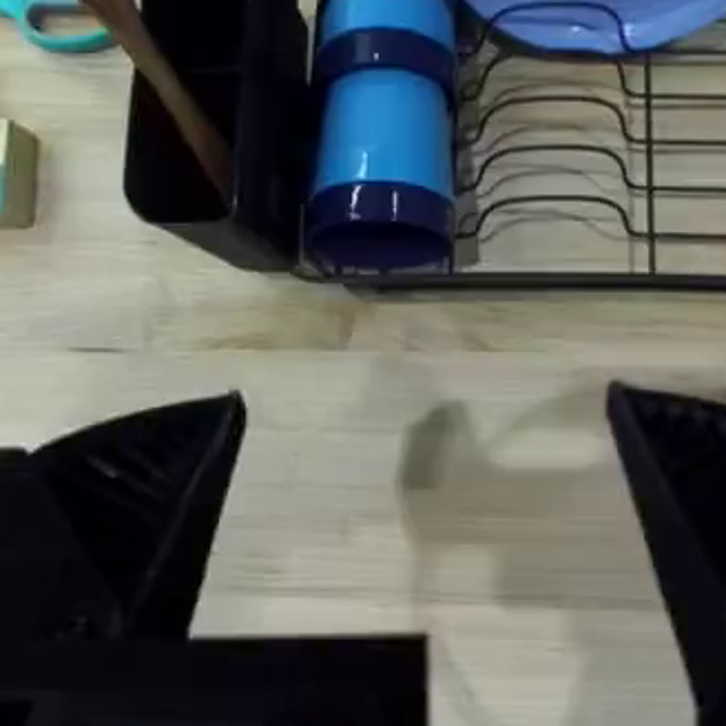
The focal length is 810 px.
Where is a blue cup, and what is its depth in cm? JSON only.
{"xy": [384, 187], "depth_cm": 37.6}
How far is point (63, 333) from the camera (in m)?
0.481
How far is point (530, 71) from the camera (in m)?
0.479
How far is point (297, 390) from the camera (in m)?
0.460
